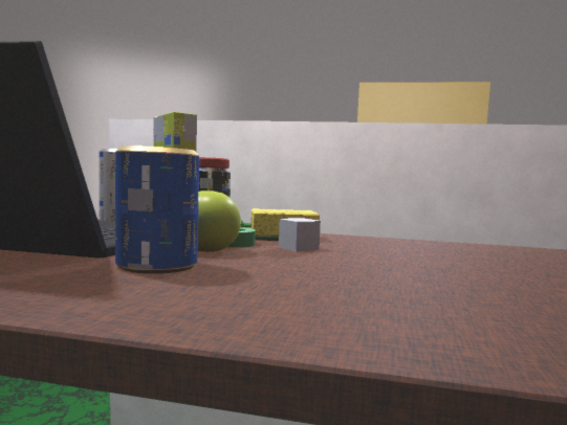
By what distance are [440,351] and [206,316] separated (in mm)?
139

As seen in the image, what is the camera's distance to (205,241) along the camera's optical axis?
1.595 feet

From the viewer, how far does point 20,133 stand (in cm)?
40.2

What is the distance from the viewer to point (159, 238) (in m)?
0.388

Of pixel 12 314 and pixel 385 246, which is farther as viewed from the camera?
pixel 385 246

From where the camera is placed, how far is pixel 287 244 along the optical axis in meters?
0.553

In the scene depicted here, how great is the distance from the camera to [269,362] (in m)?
0.215

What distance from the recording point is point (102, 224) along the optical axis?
64.1 cm

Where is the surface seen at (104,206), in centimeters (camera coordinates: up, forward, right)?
(0.9, 70.5, -28.0)

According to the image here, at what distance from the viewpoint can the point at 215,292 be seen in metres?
0.337

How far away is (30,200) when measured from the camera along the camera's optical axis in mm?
438

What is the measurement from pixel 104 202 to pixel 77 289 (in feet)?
1.311

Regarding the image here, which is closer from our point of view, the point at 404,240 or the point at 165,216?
the point at 165,216

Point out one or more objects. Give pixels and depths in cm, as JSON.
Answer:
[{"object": "cube", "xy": [299, 235], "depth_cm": 54.0}, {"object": "can", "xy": [156, 209], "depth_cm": 38.5}, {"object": "laptop", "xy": [20, 158], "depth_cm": 41.6}]

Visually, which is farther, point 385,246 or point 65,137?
point 385,246

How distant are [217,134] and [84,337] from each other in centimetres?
92.9

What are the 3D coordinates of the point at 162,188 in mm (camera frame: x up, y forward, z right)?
(20, 385, -103)

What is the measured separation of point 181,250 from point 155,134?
0.413 meters
